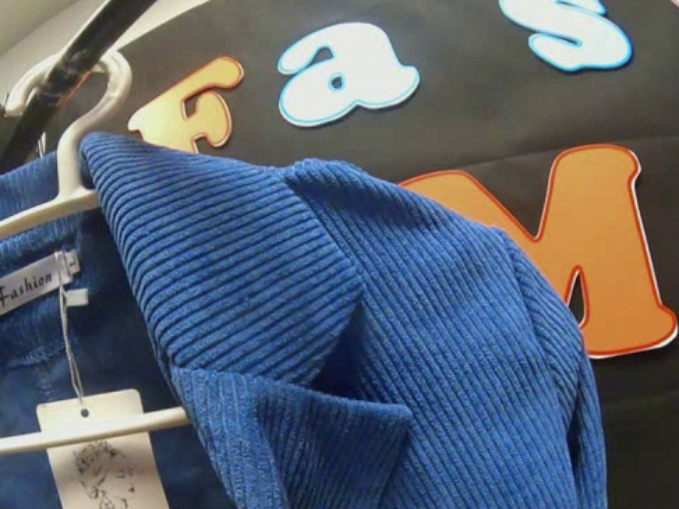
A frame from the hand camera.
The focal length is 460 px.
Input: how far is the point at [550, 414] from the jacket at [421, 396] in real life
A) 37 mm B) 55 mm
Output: B) 55 mm
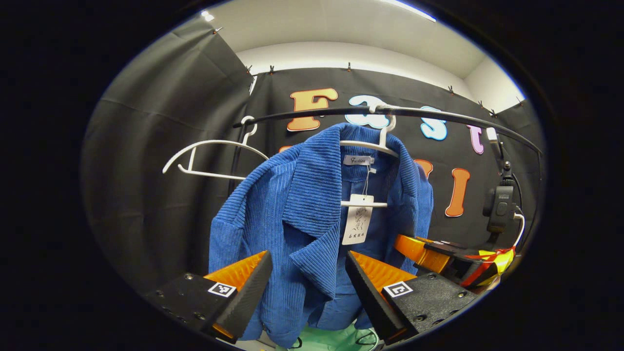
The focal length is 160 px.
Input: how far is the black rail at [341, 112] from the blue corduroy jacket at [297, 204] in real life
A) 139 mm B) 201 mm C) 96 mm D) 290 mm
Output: B) 201 mm
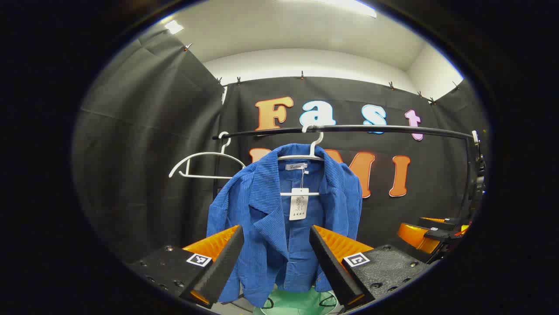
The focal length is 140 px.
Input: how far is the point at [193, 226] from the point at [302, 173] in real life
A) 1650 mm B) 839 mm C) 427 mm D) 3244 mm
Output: B) 839 mm
